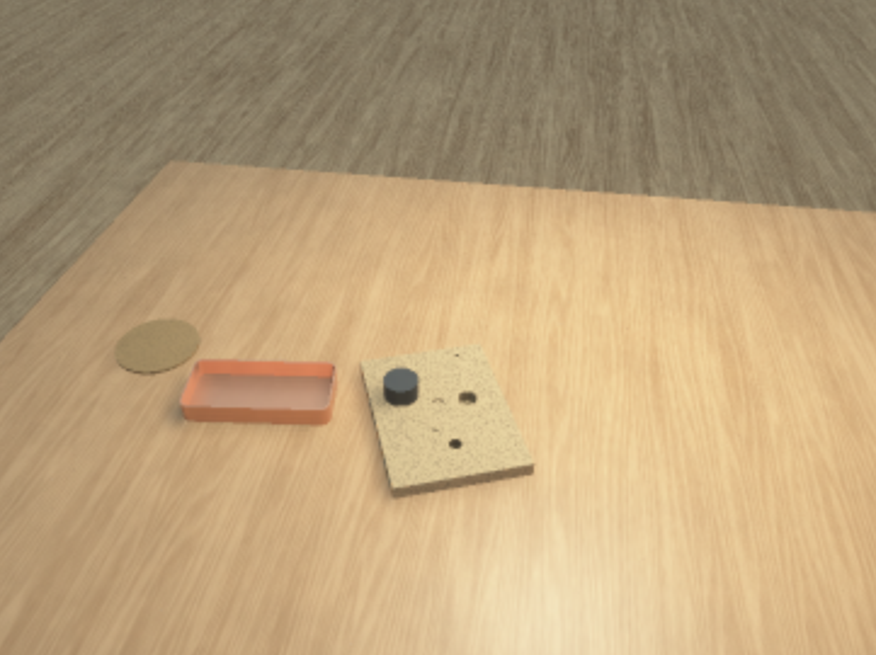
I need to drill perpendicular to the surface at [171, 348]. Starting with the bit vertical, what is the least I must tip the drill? 0°
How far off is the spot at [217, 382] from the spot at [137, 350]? 0.114 m
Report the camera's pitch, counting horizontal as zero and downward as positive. 39°
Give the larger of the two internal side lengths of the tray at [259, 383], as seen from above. 0.150 m
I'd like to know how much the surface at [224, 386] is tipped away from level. 1°
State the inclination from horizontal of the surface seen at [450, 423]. 0°
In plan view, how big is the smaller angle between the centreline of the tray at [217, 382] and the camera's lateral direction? 1°
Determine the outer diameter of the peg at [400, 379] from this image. 0.036 m
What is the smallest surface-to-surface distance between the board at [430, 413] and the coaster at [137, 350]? 0.192 m
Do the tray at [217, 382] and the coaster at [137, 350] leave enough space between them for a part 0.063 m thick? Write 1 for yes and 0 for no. 0
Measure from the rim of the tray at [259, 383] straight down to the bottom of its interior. 0.020 m
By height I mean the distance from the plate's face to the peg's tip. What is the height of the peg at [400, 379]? 0.021 m
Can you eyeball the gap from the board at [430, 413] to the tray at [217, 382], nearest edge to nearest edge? 0.027 m
